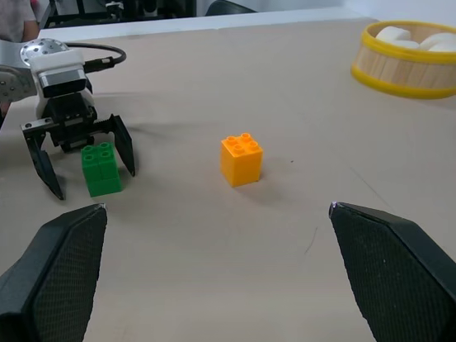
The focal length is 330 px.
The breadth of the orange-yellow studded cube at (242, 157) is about 4 cm.
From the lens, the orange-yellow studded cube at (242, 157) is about 31 cm away.
